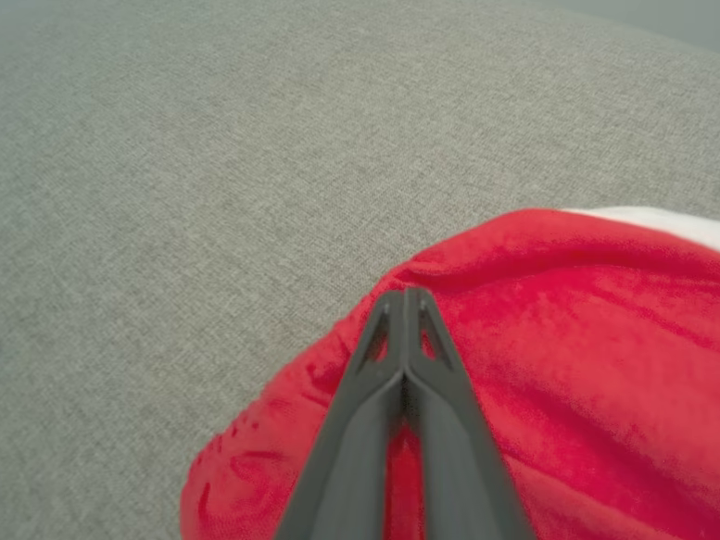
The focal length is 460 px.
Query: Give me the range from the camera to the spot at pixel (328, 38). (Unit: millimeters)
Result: 262 millimetres.
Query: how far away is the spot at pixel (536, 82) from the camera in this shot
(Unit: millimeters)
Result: 217 millimetres.
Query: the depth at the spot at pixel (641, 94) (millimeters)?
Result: 207 millimetres.
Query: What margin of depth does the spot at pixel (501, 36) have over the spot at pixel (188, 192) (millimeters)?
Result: 59 millimetres.
